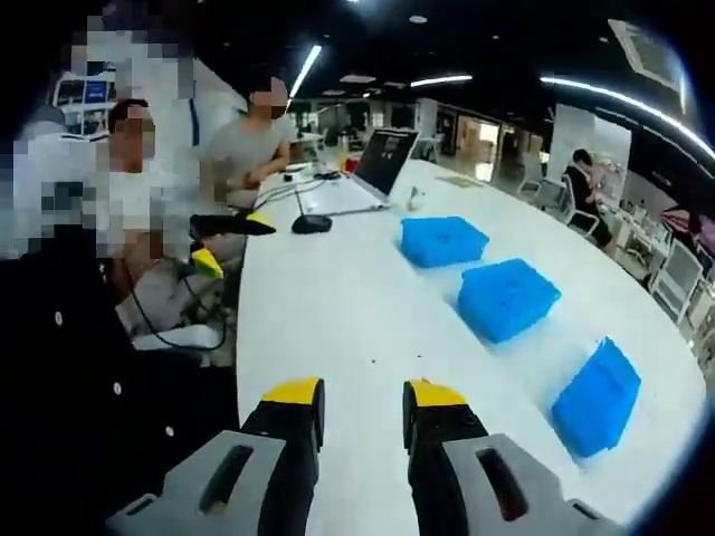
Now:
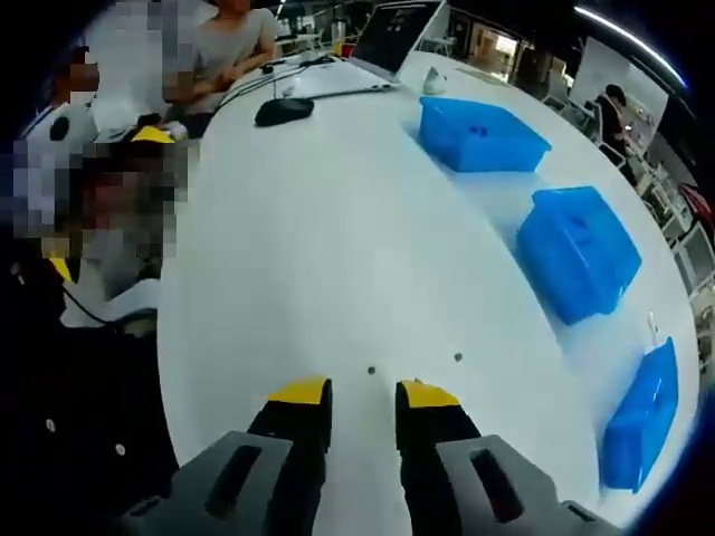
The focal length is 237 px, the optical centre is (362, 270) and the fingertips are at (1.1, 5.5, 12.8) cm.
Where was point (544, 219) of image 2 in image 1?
[474, 287]
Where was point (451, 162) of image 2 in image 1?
[421, 262]
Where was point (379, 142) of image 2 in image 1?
[374, 252]
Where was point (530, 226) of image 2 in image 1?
[464, 293]
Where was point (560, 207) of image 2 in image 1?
[488, 277]
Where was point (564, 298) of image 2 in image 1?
[489, 328]
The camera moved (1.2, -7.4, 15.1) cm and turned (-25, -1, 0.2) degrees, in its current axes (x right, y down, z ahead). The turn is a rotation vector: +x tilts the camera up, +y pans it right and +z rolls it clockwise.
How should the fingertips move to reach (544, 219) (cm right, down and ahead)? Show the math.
Same point in image 1: (474, 287)
Lens distortion: too large to triangulate
Depth ≈ 15.3 cm
Right of the camera ≈ 15.4 cm
Down from the camera ≈ -4.3 cm
Offset = (right, down, depth) - fingertips = (15.4, -4.3, 15.3) - (1.1, 5.5, 12.8) = (14.3, -9.8, 2.5) cm
If I closed now, would that point be between the fingertips? no
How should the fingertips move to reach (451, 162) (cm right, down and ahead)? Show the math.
Same point in image 1: (421, 262)
Lens distortion: too large to triangulate
Depth ≈ 23.9 cm
Right of the camera ≈ 10.3 cm
Down from the camera ≈ -12.4 cm
Offset = (right, down, depth) - fingertips = (10.3, -12.4, 23.9) - (1.1, 5.5, 12.8) = (9.2, -17.9, 11.1) cm
If I closed now, would that point be between the fingertips? no
